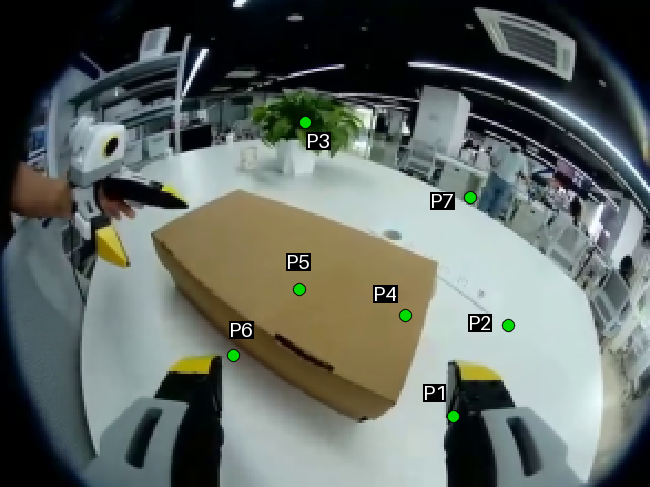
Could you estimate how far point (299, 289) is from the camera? Roughly 155 millimeters from the viewpoint.
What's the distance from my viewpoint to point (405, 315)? Looks like 145 millimeters.
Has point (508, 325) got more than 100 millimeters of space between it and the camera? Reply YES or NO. YES
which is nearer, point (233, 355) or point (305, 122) That's point (233, 355).
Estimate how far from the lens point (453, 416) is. Looks like 59 millimeters.
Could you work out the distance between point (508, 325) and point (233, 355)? Around 397 millimeters.
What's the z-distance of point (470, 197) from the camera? It's about 2612 millimeters away.
